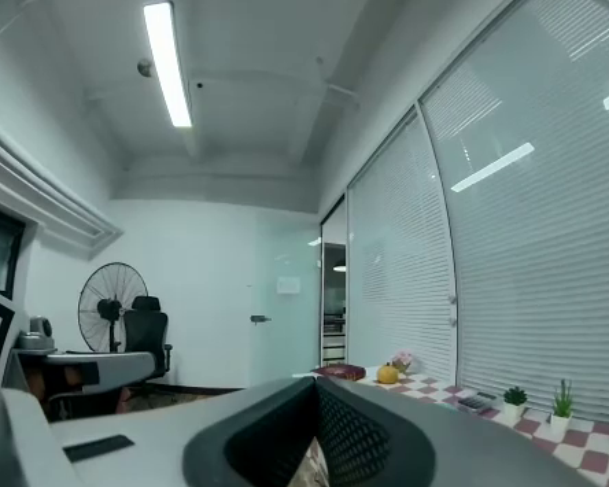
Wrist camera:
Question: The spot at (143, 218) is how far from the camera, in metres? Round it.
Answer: About 2.47 m.

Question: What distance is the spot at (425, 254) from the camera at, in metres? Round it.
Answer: About 0.96 m.

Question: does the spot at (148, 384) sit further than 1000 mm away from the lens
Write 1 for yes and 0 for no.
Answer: 1

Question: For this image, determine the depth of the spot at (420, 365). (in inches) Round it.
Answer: About 33 in.

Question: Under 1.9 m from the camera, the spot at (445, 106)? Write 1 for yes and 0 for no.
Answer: 1

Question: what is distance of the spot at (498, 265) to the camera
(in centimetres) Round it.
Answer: About 58 cm.

